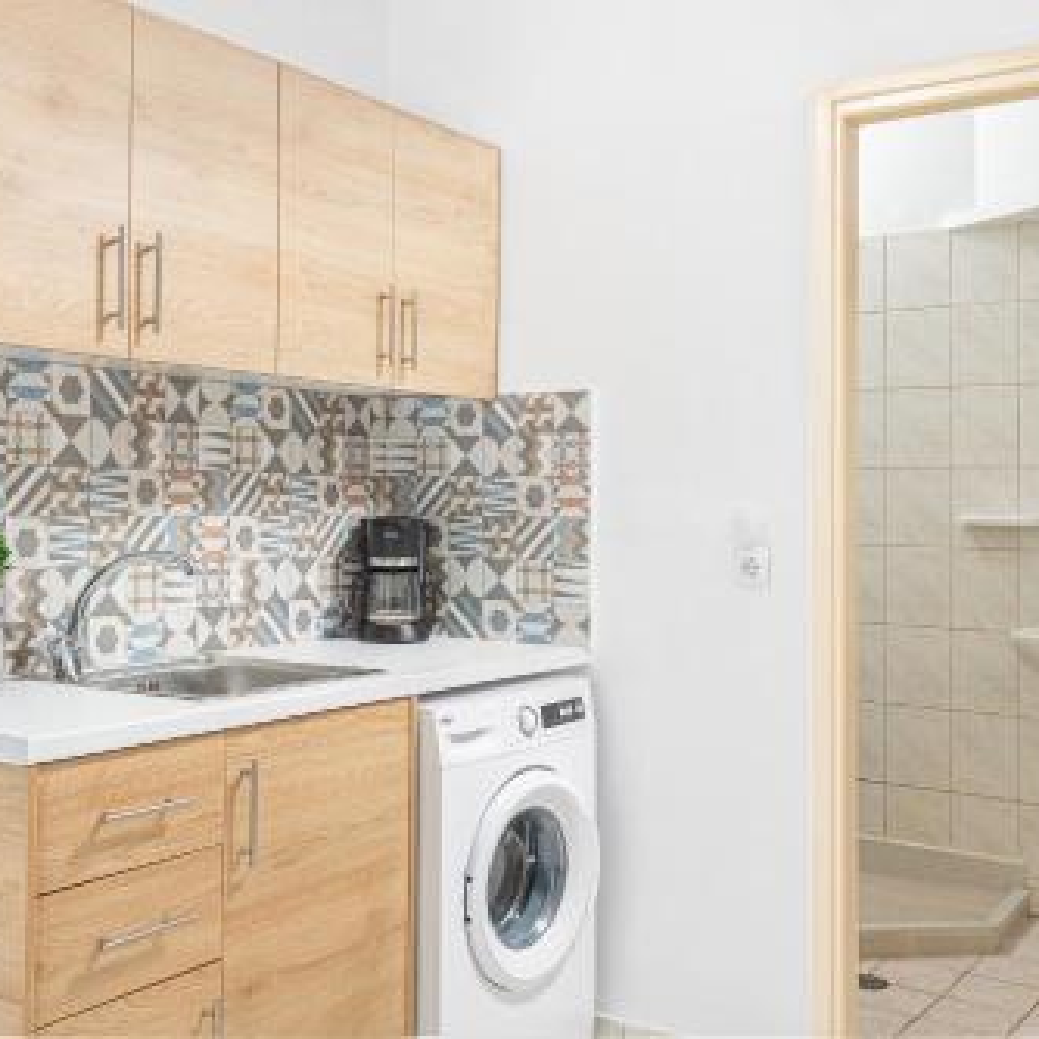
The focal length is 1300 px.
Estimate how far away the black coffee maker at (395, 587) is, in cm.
323.8
